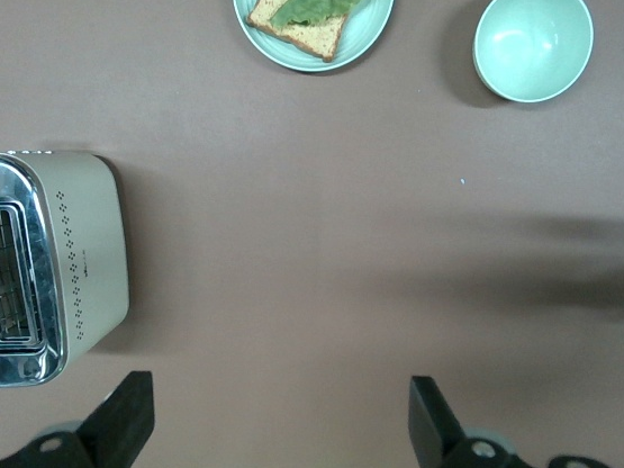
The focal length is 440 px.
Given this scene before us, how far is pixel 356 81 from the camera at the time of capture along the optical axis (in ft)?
1.86

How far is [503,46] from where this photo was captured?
21.38 inches

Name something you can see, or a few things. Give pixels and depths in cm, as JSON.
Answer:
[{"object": "pale green bowl", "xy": [533, 42], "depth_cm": 54.0}, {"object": "toaster", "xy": [30, 264], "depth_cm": 44.2}]

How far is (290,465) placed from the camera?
67.0 centimetres

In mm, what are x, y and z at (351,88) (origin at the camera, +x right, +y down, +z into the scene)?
(51, -190, 568)

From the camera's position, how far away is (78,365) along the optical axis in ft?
2.13

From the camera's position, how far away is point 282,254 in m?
0.61

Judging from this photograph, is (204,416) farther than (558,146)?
Yes

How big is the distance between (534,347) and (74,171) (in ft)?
2.14

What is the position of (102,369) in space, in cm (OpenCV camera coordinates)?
(-31.5, 20.4, 65.0)

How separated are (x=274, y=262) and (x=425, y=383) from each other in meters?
0.48

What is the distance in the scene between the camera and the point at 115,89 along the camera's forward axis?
1.890ft

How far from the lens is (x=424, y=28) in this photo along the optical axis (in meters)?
0.55

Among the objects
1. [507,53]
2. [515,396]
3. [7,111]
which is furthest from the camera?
[515,396]

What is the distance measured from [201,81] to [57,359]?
0.38 metres

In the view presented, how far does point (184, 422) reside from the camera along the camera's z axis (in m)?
0.66

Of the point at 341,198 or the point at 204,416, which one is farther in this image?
the point at 204,416

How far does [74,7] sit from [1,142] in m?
0.21
